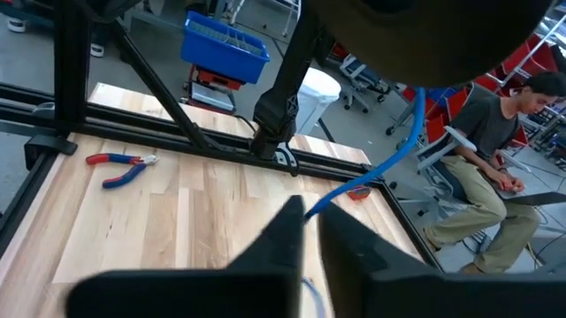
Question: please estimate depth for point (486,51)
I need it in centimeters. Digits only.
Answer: 5.7

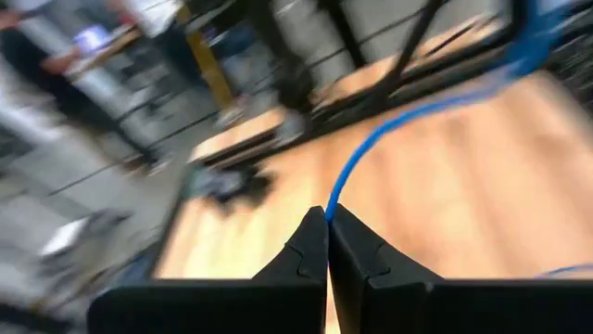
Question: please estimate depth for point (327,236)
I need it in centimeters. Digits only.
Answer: 8.1

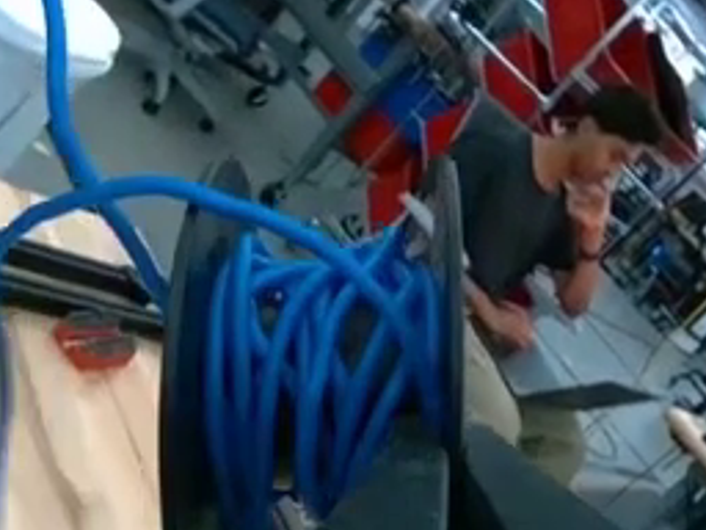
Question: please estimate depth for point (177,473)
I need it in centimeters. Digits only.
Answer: 12.1

